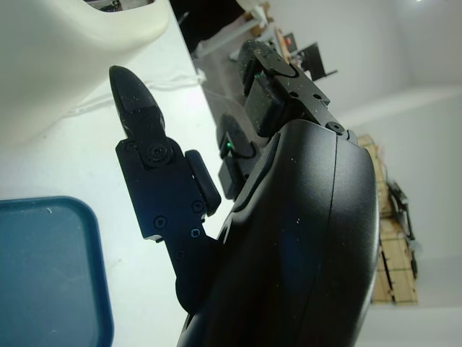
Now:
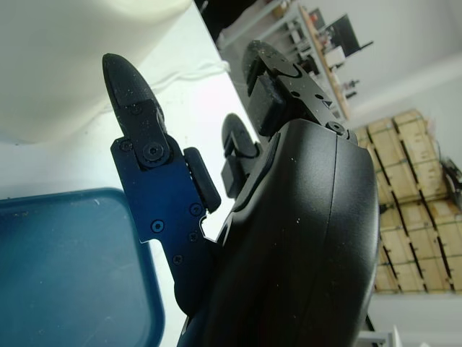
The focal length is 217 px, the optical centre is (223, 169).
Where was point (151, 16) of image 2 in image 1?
[123, 45]
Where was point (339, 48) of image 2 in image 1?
[308, 72]
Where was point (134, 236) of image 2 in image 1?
[87, 248]
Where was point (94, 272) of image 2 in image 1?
[40, 284]
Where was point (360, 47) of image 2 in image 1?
[326, 74]
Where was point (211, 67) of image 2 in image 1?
[185, 79]
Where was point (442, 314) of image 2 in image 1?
[385, 324]
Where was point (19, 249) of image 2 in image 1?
out of view
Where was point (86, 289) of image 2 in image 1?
[31, 301]
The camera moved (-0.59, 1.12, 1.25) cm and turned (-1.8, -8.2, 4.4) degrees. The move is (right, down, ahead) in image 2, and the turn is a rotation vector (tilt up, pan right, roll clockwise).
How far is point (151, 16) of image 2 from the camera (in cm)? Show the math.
Same point in image 1: (123, 45)
Lens distortion: small
Without the rotation = (123, 45) rotated by (1.8, 8.2, -4.4) degrees = (148, 50)
Shift in y = 50 - 16 = 34 px
Pixels from centre = 50 - 169 = -119 px
Depth = (focal length × move down - pixels from centre × move ahead) / shift = (217 × 1.12 - (-119) × 1.25) / 34 = (243.04 - (-148.75)) / 34 = 391.79 / 34 = 11.5 cm
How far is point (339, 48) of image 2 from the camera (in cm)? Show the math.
Same point in image 1: (308, 72)
Lens distortion: small
Without the rotation = (308, 72) rotated by (1.8, 8.2, -4.4) degrees = (339, 49)
Shift in y = 49 - 48 = 1 px, too small to triangulate
Depth by eye ≈ 219.5 cm
